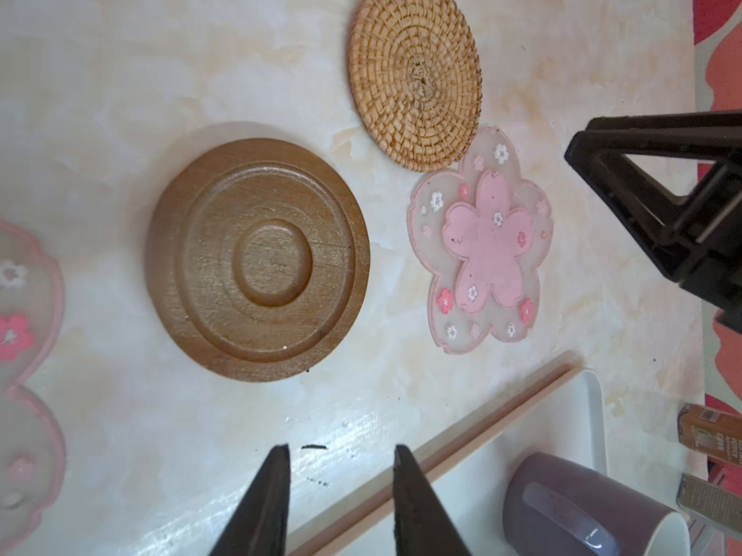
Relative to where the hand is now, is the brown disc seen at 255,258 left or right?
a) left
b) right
a)
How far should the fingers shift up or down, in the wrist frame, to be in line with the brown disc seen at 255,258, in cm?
1.3 cm up
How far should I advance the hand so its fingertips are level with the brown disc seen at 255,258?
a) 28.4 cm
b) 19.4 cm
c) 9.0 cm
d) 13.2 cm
c)
